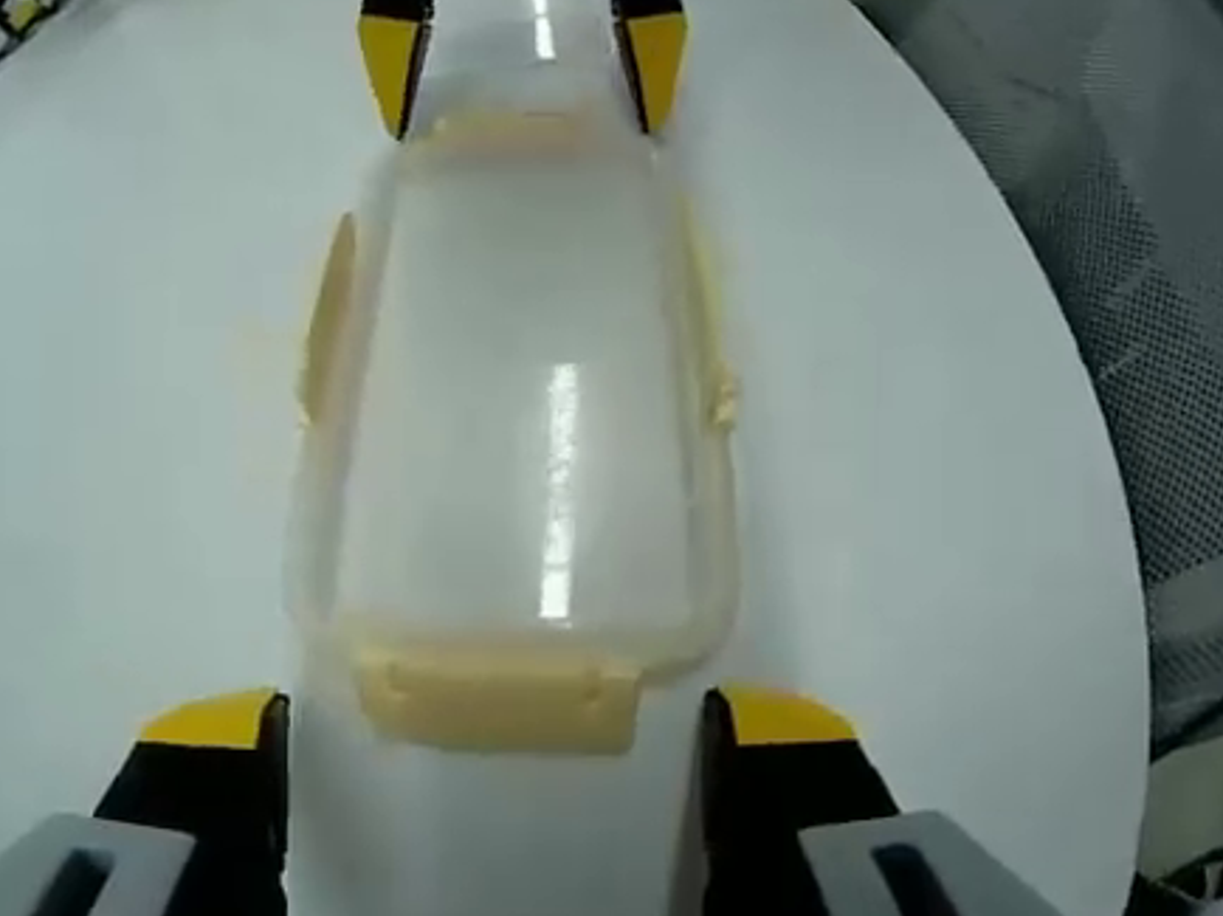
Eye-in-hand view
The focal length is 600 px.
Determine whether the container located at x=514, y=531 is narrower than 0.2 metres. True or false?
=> True
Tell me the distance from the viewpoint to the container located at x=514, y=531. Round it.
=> 0.14 metres
